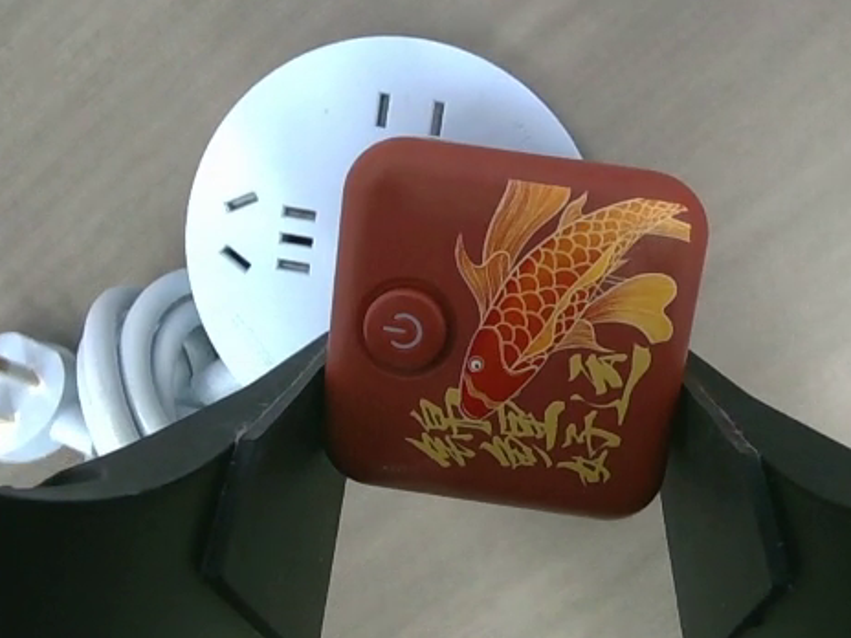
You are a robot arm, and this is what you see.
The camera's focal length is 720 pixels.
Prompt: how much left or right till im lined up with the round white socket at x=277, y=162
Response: 5.7 cm left

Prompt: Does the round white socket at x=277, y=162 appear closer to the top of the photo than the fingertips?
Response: yes

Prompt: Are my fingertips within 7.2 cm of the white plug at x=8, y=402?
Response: no

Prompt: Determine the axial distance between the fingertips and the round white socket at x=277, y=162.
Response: 5.3 cm

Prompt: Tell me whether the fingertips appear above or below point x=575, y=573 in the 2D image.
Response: above

